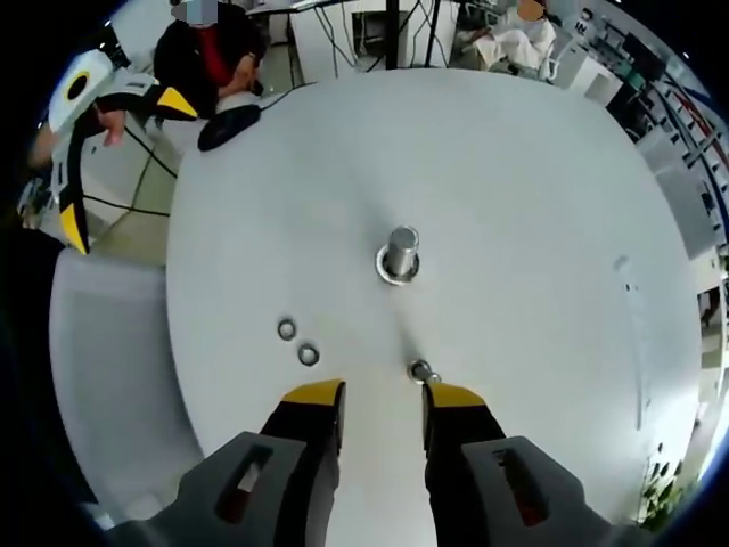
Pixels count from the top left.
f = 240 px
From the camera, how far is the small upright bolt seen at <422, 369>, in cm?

18.6

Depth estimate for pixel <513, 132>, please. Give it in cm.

27.2

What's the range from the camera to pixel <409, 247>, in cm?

14.8

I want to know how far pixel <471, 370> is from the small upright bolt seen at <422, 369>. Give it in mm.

47

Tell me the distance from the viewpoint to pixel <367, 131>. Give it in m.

0.266

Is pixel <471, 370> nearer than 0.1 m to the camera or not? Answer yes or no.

No.

